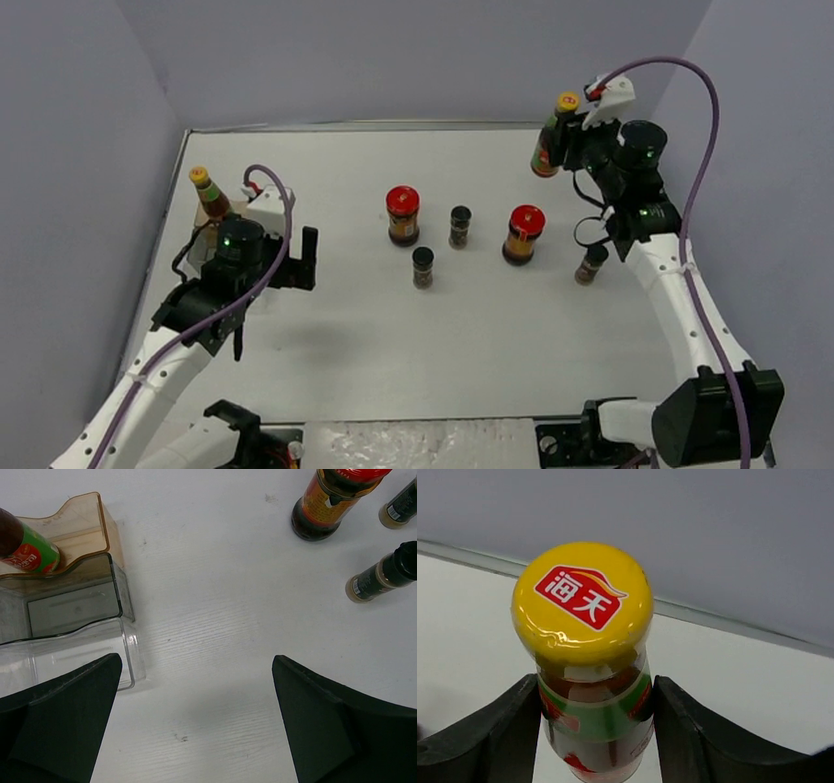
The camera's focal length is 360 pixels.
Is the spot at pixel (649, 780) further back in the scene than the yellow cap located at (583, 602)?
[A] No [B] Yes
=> B
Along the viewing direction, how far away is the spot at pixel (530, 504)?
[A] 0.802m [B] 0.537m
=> B
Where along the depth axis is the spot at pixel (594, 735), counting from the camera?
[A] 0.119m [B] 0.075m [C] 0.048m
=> A
